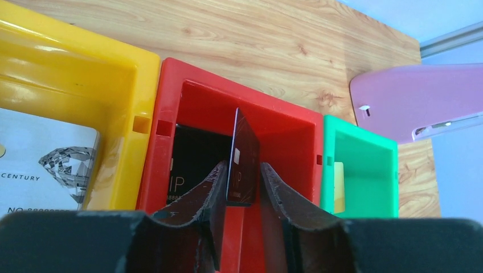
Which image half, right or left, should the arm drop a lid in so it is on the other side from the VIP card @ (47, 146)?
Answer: right
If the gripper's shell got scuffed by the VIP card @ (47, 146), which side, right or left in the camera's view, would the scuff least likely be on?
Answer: right
